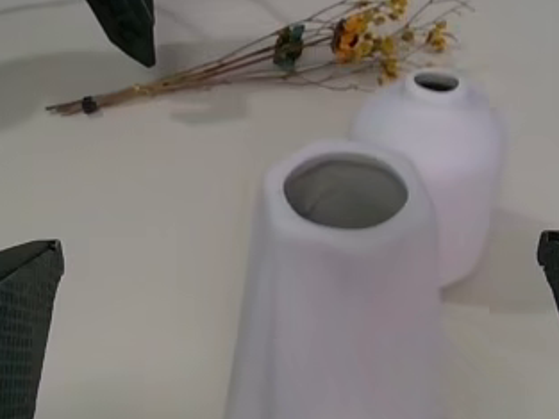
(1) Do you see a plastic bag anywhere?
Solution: no
